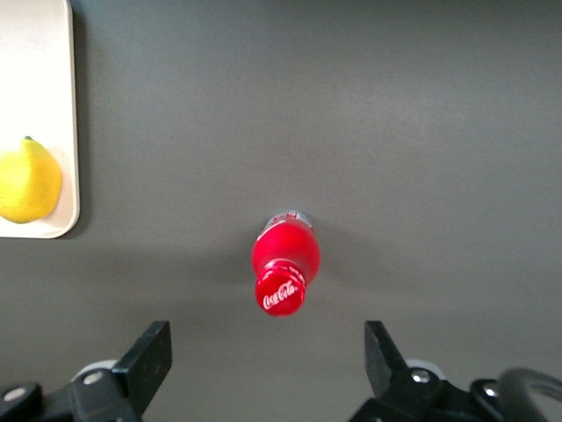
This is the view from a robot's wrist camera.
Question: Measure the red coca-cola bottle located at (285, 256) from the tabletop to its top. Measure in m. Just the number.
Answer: 0.174

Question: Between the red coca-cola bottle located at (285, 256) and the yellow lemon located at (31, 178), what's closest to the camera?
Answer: red coca-cola bottle

